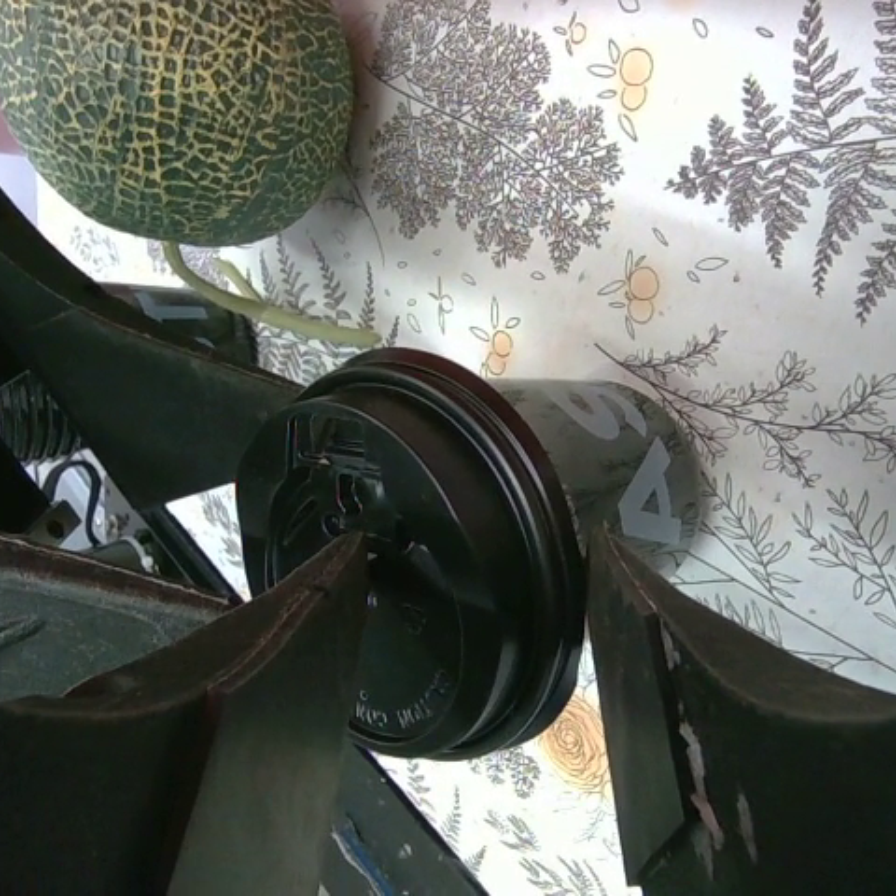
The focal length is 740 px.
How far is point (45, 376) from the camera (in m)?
0.202
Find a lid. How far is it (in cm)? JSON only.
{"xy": [445, 476], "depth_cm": 13.6}
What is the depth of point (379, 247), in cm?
29.9
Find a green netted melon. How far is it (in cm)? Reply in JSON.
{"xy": [165, 94], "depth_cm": 21.6}
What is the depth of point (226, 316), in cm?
37.2
